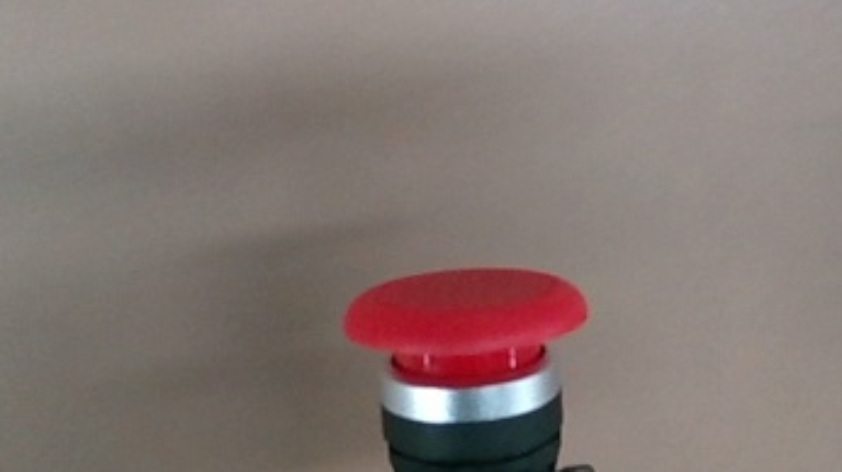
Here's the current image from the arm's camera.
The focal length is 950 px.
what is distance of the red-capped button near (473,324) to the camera About 5.7 inches
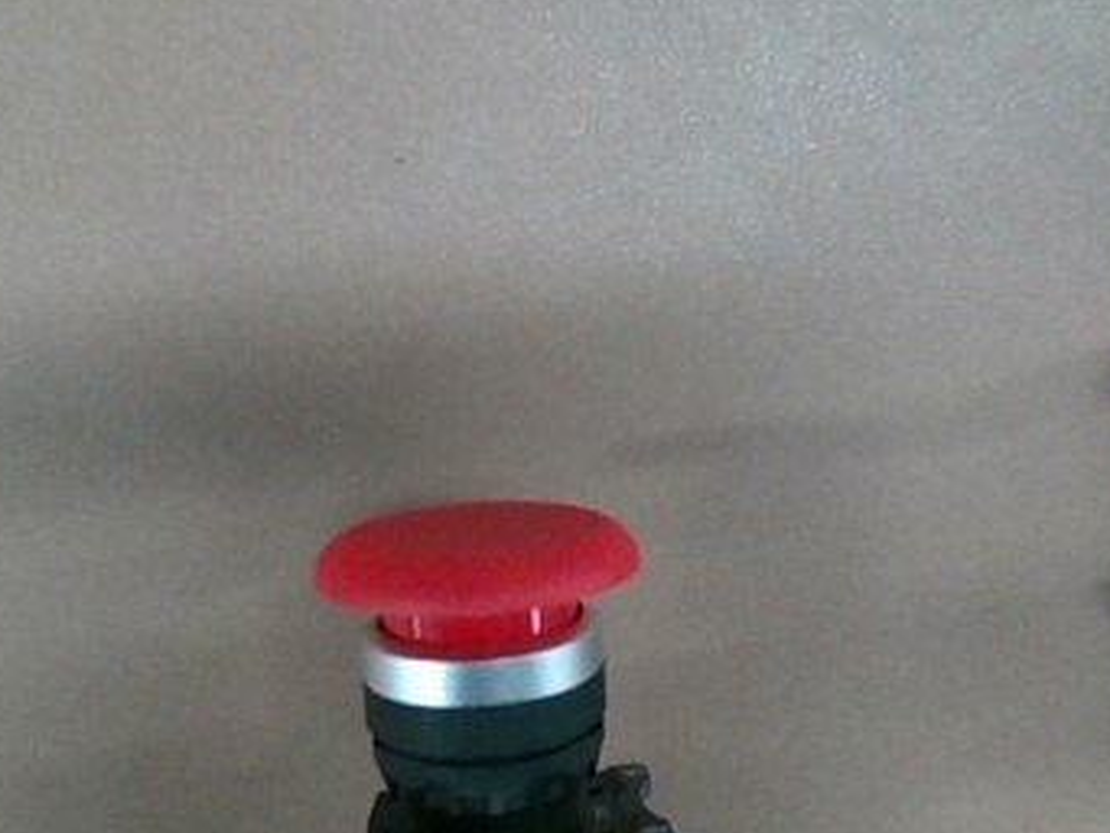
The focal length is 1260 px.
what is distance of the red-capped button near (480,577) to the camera About 5.6 inches
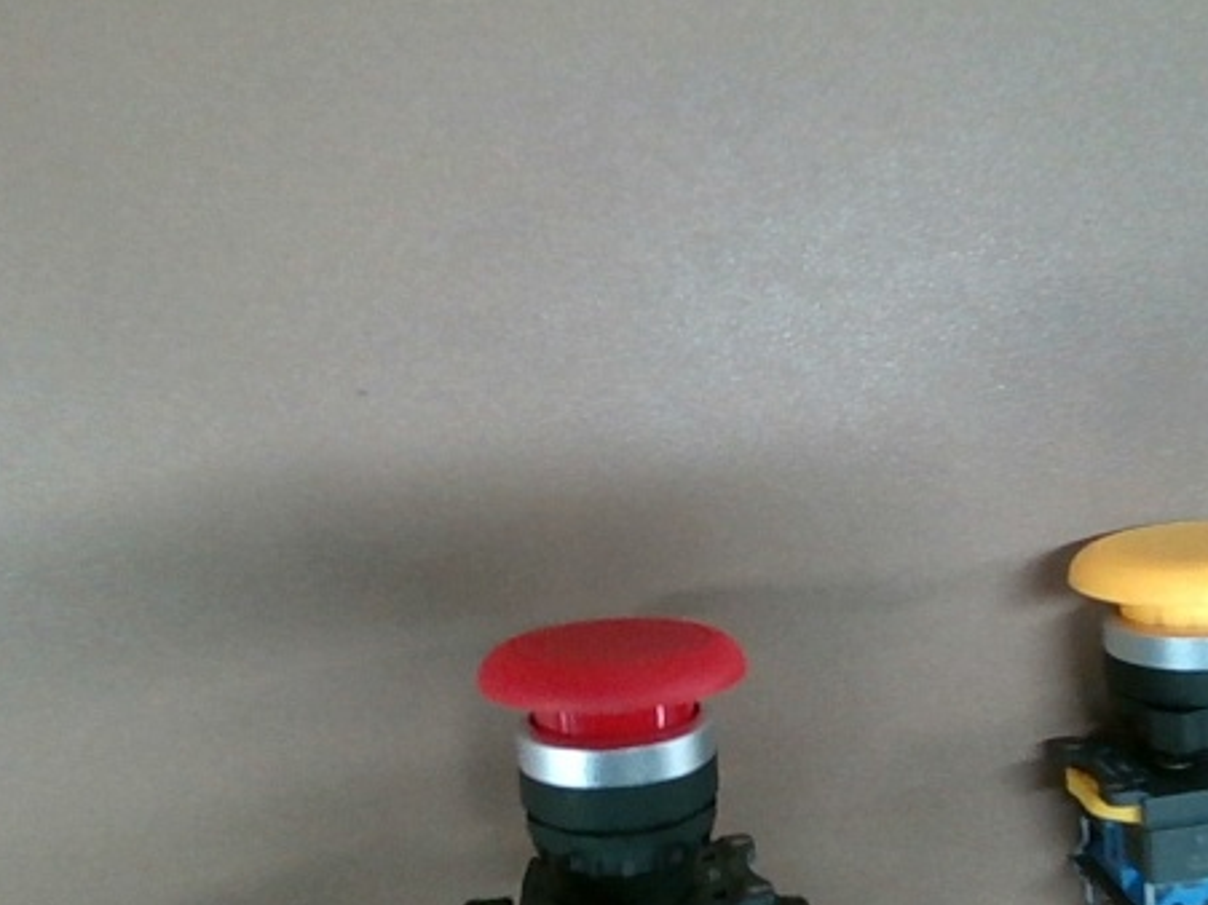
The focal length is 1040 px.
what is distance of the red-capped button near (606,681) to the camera About 5.6 inches
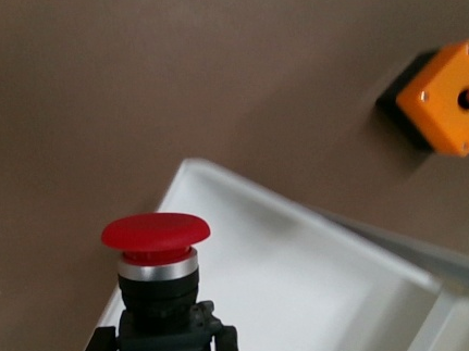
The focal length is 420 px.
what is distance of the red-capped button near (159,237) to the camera About 5.6 inches
